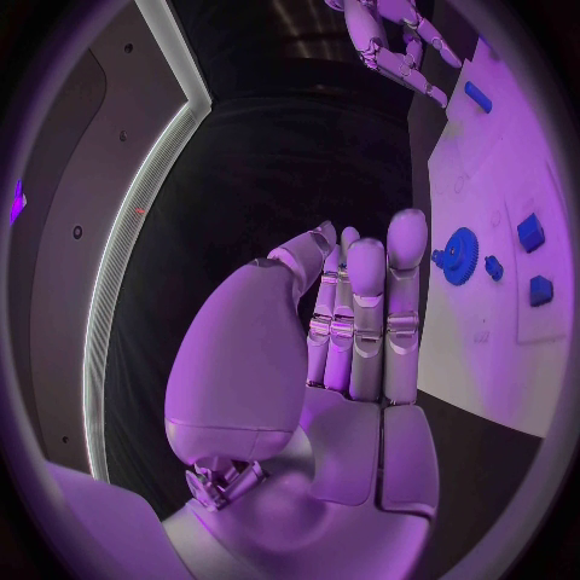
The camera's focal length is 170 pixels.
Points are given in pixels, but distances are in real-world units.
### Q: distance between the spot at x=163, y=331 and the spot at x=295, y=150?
~1134 mm

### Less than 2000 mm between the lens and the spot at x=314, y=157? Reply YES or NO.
YES

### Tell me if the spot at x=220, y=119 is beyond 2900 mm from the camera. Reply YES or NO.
NO

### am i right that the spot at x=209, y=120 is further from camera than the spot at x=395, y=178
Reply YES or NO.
YES

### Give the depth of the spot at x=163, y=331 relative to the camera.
~783 mm

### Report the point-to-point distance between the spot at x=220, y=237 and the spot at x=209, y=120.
~1394 mm

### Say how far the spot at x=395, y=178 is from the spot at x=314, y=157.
~428 mm

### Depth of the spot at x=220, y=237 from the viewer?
~812 mm

